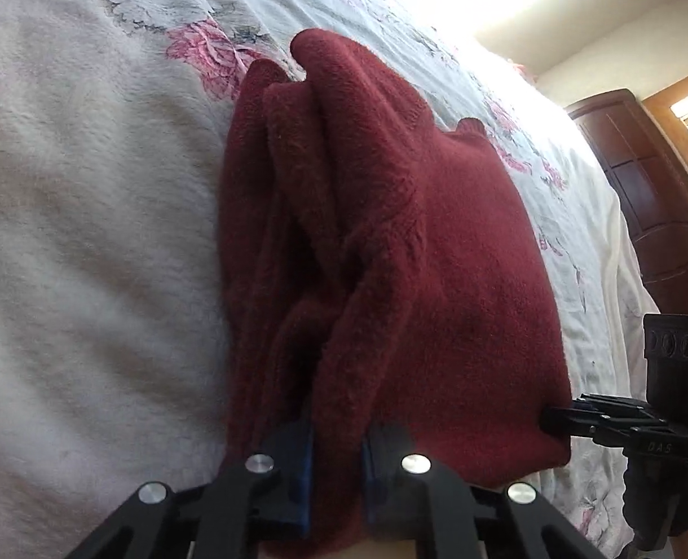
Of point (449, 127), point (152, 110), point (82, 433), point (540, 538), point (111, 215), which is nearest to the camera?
point (540, 538)

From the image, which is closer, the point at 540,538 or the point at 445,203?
the point at 540,538

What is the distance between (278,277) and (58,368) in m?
0.086

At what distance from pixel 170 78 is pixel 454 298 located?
203 millimetres

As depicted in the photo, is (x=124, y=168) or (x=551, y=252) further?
(x=551, y=252)

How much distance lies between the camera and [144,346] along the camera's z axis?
4.18 inches

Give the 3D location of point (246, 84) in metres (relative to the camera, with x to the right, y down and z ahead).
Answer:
(-0.057, -0.119, 0.179)

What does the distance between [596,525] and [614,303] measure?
0.528m

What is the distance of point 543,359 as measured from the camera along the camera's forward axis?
0.604ft

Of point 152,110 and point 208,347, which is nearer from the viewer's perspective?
point 208,347

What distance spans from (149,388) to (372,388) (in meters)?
0.076

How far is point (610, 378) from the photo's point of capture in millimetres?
477

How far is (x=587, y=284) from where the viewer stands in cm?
56.2

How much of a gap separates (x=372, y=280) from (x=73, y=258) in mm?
109

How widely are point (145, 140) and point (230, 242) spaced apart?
0.072 metres

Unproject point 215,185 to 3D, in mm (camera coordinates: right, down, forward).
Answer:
(-61, -47, 155)

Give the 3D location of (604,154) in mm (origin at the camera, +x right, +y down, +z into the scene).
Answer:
(1223, -631, 1220)

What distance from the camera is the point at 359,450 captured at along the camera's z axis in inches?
3.50

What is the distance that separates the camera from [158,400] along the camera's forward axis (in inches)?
3.97

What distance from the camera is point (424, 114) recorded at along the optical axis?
0.184 metres

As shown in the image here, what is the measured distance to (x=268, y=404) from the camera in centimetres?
10.6

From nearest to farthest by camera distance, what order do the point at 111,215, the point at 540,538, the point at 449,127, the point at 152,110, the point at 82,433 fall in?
the point at 540,538, the point at 82,433, the point at 111,215, the point at 152,110, the point at 449,127

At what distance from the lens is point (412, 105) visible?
176 millimetres
